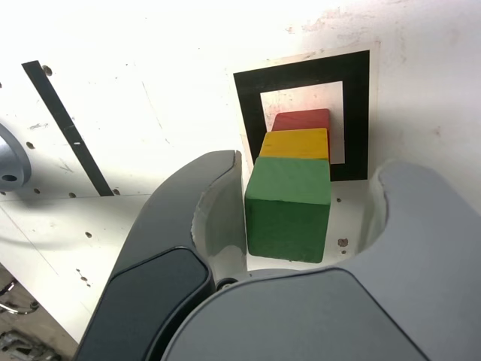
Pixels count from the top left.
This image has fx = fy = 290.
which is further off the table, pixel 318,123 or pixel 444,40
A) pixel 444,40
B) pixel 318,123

B

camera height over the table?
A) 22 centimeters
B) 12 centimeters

A

